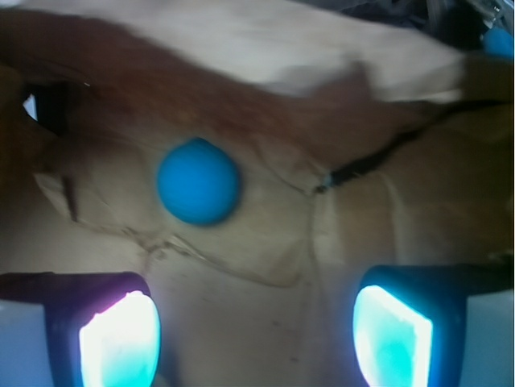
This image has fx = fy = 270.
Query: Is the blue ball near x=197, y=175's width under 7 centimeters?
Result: yes
